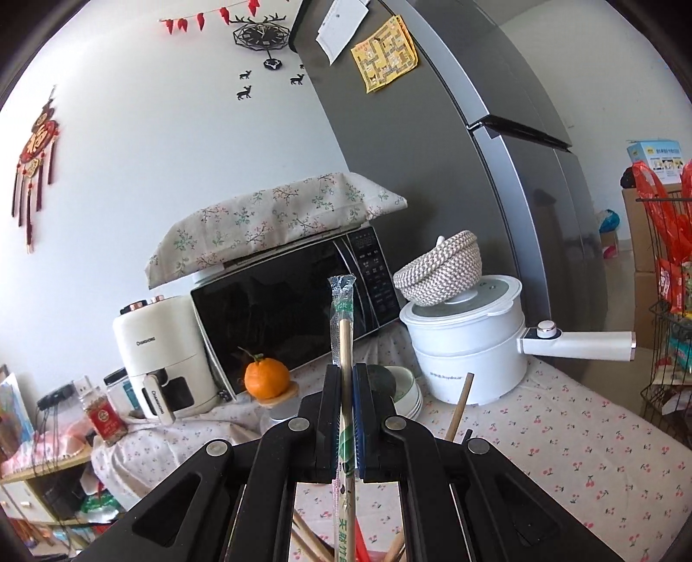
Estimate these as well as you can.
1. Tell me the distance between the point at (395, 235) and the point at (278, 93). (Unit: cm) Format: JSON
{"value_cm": 79.4}
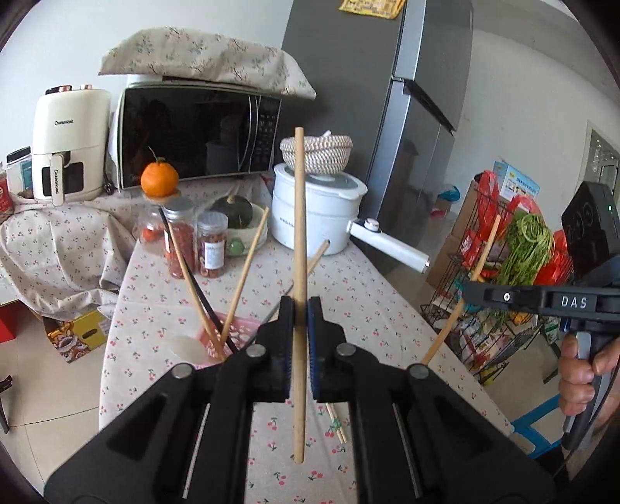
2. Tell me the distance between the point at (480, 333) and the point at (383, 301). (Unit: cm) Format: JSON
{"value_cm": 26.4}
